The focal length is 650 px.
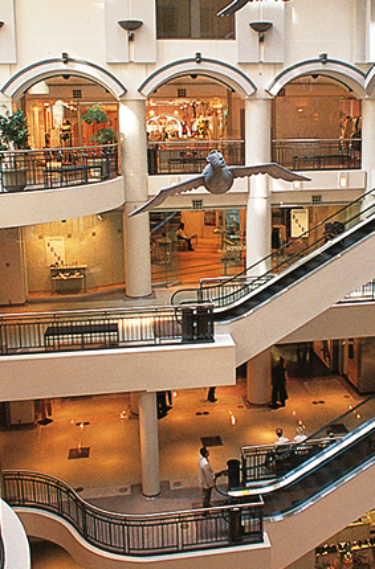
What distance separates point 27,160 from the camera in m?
13.5

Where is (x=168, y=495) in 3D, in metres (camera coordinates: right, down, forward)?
(-0.36, 4.40, 14.26)

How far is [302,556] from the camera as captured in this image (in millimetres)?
12448

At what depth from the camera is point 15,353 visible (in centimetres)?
1319

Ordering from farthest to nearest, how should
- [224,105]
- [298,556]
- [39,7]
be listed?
[224,105]
[39,7]
[298,556]

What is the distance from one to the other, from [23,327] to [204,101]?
12719 millimetres

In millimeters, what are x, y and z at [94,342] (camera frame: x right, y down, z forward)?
(-1851, 1113, 13398)

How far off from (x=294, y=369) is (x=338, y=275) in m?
7.52

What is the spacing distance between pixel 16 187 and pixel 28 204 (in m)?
0.50

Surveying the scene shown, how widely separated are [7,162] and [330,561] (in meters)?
11.1

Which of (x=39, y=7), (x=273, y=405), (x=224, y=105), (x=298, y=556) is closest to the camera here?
(x=298, y=556)

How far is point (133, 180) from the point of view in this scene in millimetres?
16572

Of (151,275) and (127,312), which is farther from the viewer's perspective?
(151,275)

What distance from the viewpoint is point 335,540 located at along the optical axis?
48.2ft

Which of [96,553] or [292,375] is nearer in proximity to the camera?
[96,553]

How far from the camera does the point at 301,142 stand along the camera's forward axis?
60.6ft

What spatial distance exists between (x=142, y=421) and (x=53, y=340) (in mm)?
2520

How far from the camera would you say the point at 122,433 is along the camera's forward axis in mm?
17055

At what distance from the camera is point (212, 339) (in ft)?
44.1

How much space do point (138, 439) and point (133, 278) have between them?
4.06 meters

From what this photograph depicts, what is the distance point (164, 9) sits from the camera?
15.8m

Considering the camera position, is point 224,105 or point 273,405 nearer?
point 273,405

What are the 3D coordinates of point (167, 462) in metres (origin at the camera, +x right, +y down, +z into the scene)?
(-0.43, 4.10, 15.72)
